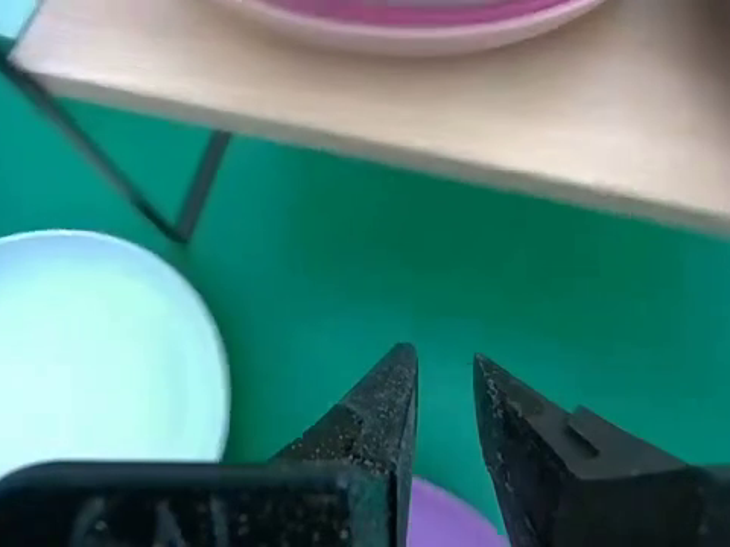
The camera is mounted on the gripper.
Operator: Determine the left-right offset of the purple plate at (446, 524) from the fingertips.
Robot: 1.7 centimetres to the right
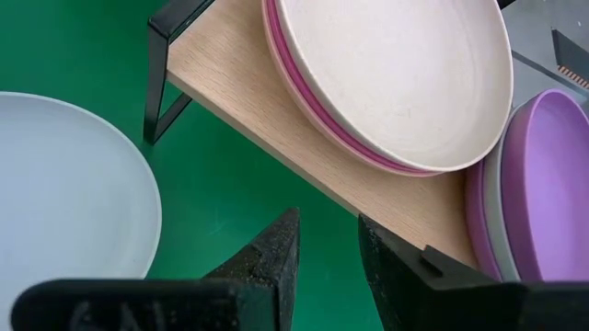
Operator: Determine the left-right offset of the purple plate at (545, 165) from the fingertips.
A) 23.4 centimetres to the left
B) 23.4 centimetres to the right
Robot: B
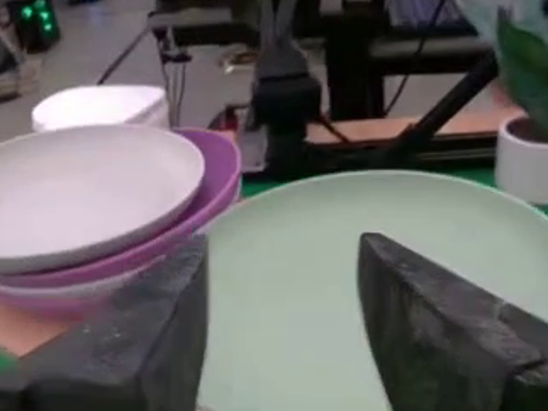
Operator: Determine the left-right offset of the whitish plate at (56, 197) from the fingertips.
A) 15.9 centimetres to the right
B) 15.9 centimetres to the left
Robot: B
